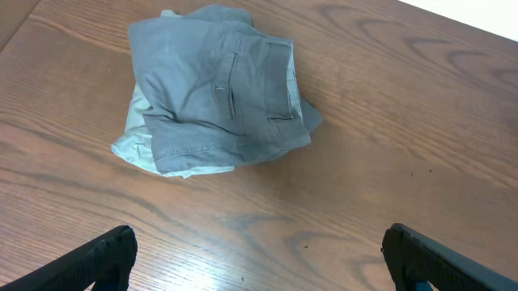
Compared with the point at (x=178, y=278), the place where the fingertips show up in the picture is higher.
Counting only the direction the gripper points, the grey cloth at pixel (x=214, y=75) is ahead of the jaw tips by 35.7 cm.
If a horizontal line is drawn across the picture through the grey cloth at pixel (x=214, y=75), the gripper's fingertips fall below it.
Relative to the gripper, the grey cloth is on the left.
